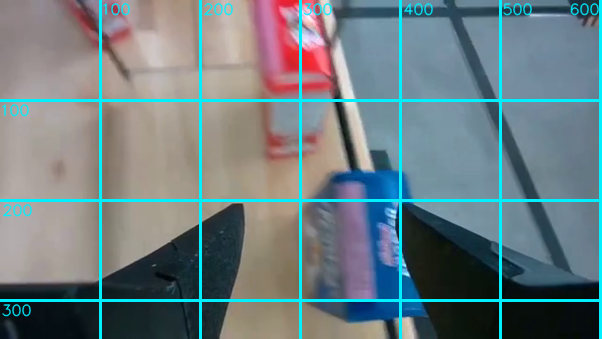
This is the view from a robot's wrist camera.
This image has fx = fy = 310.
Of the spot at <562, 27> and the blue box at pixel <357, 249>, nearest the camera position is the blue box at pixel <357, 249>.
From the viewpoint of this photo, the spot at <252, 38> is 378 millimeters away.
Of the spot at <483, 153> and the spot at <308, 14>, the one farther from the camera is the spot at <483, 153>.
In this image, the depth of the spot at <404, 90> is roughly 1399 millimeters.
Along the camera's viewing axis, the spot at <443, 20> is 1598 millimeters out.
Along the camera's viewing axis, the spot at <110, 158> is 305 millimeters out.
